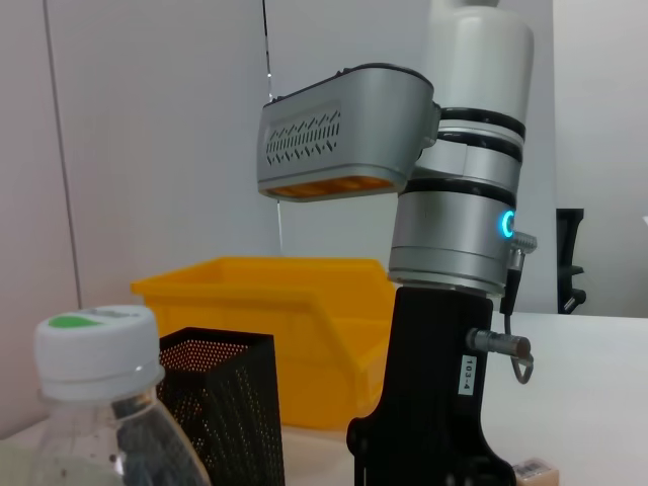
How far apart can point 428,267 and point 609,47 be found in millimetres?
2182

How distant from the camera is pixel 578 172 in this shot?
222.8 cm

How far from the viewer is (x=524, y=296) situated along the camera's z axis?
34.37 inches

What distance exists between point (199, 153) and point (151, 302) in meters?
0.285

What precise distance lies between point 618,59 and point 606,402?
1.937 metres

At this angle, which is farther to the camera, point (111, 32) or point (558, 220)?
point (558, 220)

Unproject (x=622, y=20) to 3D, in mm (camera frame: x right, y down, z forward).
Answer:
(1030, -761, 2102)

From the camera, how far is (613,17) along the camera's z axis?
210.8 cm

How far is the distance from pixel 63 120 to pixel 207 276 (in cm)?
20.3

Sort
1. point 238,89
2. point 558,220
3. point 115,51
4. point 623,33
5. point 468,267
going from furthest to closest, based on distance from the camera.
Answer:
point 623,33 > point 558,220 > point 238,89 > point 115,51 > point 468,267

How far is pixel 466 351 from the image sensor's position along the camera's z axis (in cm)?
28.1

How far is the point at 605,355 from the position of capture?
0.646 metres

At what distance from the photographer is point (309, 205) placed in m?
0.948

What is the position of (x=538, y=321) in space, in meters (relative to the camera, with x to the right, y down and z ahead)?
(0.280, 0.096, 0.787)

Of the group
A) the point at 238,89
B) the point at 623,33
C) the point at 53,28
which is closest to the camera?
the point at 53,28

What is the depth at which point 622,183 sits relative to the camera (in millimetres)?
2191

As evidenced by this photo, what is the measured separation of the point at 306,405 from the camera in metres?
0.503

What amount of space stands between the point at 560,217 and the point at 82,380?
70.96 inches

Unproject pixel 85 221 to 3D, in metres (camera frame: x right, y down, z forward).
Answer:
(-0.230, -0.024, 0.617)

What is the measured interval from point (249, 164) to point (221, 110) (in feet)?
0.309

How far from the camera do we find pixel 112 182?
0.650 m

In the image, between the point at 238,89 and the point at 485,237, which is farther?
the point at 238,89

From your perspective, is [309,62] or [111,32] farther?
[309,62]
